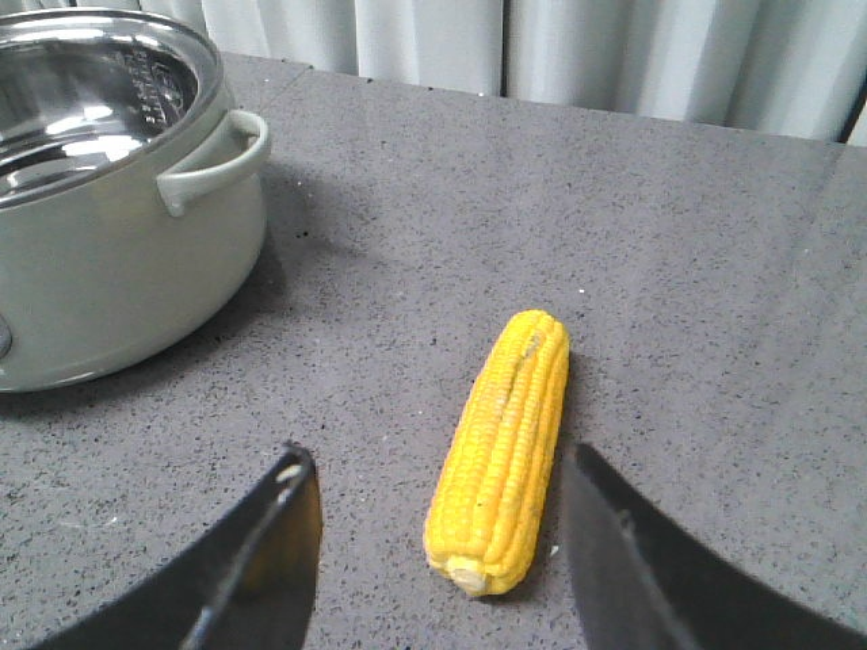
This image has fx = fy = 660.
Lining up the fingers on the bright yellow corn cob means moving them 0.023 m right and 0.102 m down.
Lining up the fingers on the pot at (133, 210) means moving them 0.146 m left and 0.002 m up.
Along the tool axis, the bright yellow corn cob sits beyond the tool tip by 0.134 m.
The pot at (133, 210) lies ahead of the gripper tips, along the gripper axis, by 0.226 m.
